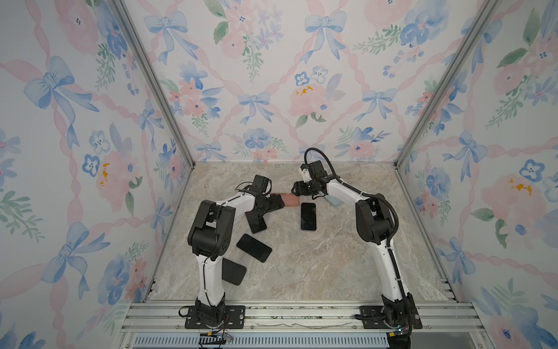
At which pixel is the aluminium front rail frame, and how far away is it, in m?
(312, 320), 0.759 m
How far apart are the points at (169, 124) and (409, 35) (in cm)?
105.2
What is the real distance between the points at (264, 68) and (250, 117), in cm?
23.5
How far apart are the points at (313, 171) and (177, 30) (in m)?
0.717
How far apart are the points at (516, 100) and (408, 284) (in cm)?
69.1
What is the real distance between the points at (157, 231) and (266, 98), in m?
0.760
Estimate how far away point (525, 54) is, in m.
0.617
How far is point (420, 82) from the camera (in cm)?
91.3
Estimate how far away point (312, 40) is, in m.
0.808
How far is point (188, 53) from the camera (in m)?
0.832
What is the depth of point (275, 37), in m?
0.799
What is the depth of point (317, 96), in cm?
96.9
